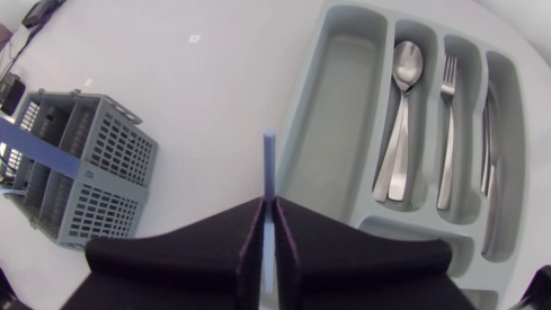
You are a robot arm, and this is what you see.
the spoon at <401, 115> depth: 26.4 cm
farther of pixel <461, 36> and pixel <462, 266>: Pixel <461, 36>
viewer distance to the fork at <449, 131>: 25.3 cm
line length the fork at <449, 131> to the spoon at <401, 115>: 6.6 cm
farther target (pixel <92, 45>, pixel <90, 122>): Pixel <92, 45>
